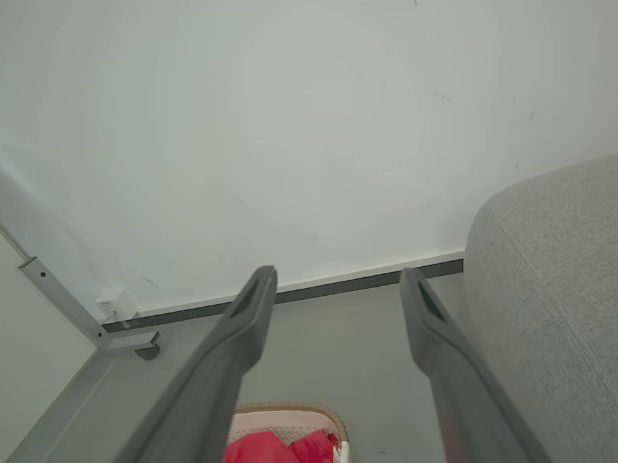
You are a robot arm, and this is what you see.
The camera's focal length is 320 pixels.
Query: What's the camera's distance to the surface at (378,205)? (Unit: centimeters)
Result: 72.7 centimeters
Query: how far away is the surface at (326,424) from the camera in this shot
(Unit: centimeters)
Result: 43.9 centimeters
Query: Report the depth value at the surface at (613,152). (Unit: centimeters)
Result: 56.7 centimeters
